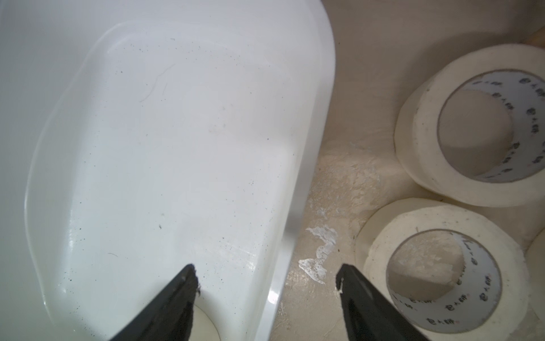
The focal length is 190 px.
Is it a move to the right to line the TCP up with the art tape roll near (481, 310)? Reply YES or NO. YES.
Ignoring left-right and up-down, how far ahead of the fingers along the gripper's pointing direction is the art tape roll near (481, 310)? About 0.030 m.
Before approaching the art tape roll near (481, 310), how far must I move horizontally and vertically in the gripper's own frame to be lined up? Right by 0.172 m, then down by 0.078 m.
